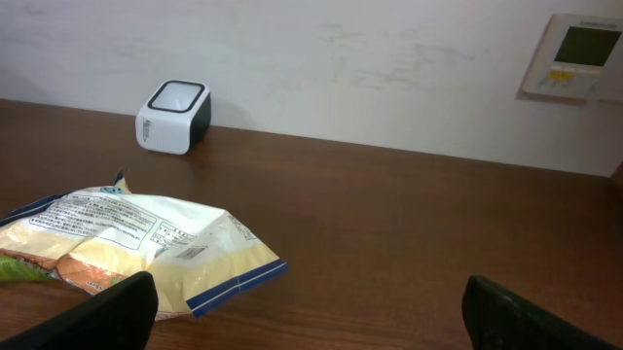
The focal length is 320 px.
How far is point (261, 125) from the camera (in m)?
0.629
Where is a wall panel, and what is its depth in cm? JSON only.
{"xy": [579, 53], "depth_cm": 50.6}
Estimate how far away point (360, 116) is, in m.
0.601
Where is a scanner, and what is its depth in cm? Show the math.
Pixel: (173, 117)
Edges: (138, 112), (210, 121)
Apparent span = √((210 − 138)² + (121 − 112)²) = 73 px
True span ≈ 11.9 cm
Distance from the camera = focal length × true span / apparent span = 320 × 11.9 / 73 = 52.2 cm
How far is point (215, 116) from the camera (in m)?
0.627
